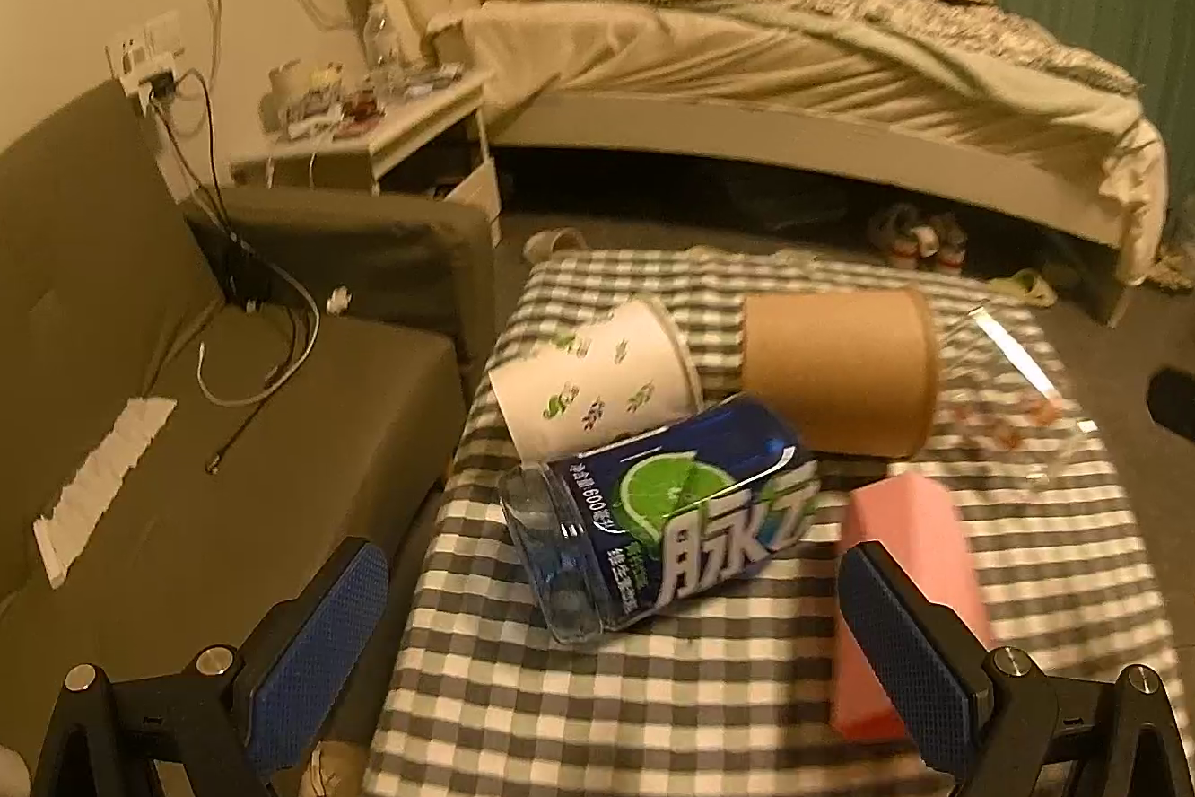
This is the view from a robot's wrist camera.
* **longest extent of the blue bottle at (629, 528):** 4.2 inches
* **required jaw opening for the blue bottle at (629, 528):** 2.4 inches
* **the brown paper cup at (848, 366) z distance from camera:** 8.5 inches
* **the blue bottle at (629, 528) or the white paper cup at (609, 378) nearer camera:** the blue bottle
